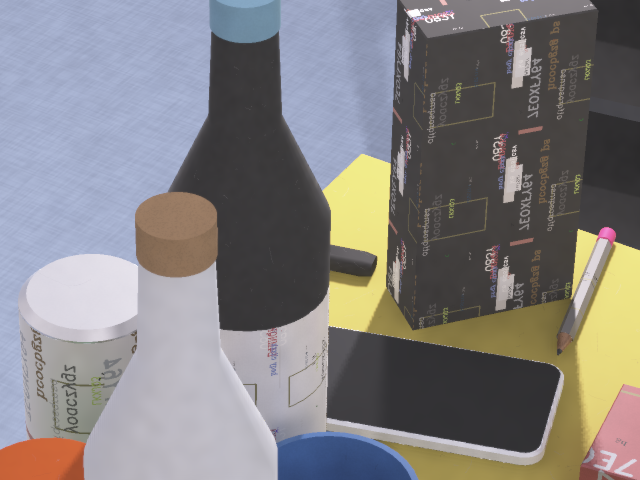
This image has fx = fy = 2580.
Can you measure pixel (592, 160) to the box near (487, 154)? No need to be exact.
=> 1.2 m
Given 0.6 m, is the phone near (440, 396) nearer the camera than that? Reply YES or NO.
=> NO
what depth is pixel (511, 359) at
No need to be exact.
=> 1.3 m
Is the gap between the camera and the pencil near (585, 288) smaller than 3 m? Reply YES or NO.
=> YES
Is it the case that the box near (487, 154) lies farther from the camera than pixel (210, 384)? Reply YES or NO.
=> YES
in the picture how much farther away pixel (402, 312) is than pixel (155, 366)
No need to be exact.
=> 0.4 m
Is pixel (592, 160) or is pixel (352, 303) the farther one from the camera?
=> Pixel (592, 160)
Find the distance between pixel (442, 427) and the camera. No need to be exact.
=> 1.3 m
